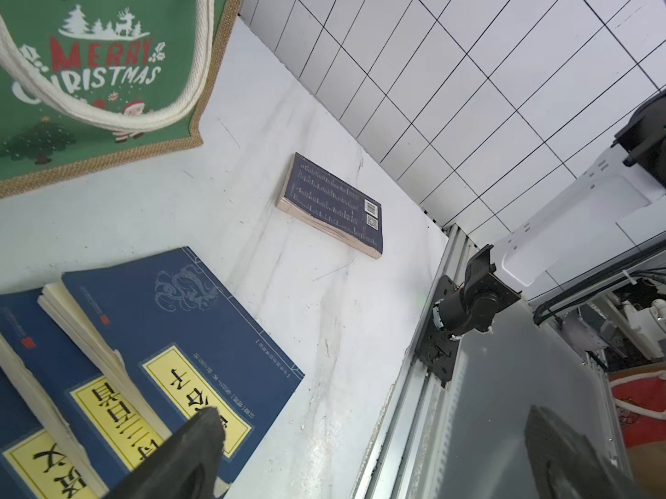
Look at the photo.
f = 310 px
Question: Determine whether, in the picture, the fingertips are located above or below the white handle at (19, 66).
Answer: The fingertips appear below the white handle at (19, 66) in the picture.

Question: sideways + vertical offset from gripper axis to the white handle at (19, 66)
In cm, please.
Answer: You'd move 19.2 cm to the left and 9.3 cm up.

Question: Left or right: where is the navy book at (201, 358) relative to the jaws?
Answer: Left, no doubt.

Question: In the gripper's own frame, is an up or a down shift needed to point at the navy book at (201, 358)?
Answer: To aim directly at the navy book at (201, 358), the end effector must shift, in its own frame, down.

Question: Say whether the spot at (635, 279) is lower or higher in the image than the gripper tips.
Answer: The spot at (635, 279) is higher in the image.

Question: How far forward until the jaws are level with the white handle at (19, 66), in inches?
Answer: Still 5.2 in.

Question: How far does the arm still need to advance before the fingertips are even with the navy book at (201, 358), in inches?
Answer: 5.3 in ahead.

